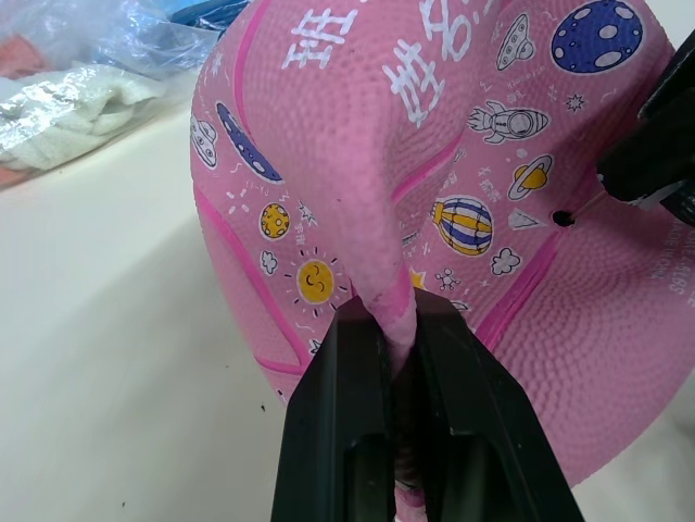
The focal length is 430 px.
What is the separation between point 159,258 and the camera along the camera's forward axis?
0.280m

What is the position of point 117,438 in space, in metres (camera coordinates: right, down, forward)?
(-0.114, 0.090, 0.212)

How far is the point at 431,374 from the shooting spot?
0.211 ft

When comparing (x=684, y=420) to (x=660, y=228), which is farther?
(x=684, y=420)

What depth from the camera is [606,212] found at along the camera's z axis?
12.8cm

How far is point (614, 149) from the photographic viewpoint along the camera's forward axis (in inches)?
4.56

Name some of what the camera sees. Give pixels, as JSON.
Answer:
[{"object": "needle", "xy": [589, 202]}]

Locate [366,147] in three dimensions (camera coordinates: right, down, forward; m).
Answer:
(0.003, -0.018, 0.068)

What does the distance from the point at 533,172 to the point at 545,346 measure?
60 millimetres

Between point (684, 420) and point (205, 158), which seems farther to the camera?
point (684, 420)

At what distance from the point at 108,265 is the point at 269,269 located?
0.684ft

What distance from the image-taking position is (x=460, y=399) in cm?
6.1

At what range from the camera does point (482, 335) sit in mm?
113

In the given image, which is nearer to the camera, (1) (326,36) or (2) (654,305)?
(1) (326,36)

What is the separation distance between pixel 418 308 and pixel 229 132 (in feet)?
0.239

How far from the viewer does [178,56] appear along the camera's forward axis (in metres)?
0.435

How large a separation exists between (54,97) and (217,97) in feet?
1.073

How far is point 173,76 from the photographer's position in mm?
409
